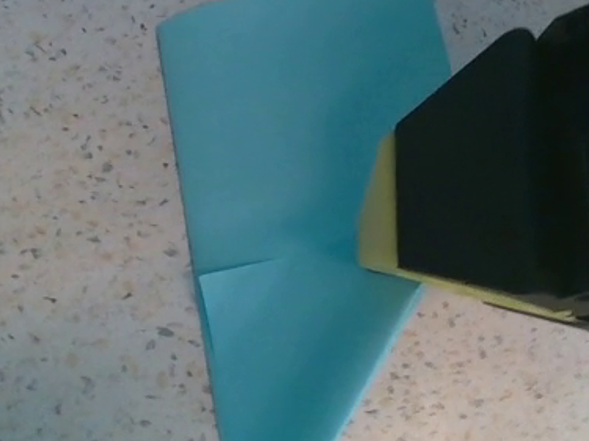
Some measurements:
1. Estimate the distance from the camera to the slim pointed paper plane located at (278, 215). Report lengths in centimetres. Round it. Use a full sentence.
Along the camera's viewing axis, the slim pointed paper plane located at (278, 215) is 22 centimeters out.
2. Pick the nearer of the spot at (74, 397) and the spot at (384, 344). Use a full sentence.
Looking at the spot at (74, 397) and the spot at (384, 344), what sits nearer the lens is the spot at (74, 397).
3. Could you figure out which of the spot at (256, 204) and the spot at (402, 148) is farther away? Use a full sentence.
Between the spot at (402, 148) and the spot at (256, 204), the one that lies farther from the camera is the spot at (256, 204).
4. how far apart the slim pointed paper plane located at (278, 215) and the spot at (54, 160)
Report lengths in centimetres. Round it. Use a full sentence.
The distance of the slim pointed paper plane located at (278, 215) from the spot at (54, 160) is about 7 centimeters.
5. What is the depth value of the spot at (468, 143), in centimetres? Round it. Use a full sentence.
The spot at (468, 143) is at a depth of 13 centimeters.
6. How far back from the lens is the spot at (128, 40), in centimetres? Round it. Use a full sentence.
Relative to the camera, the spot at (128, 40) sits at a depth of 23 centimeters.
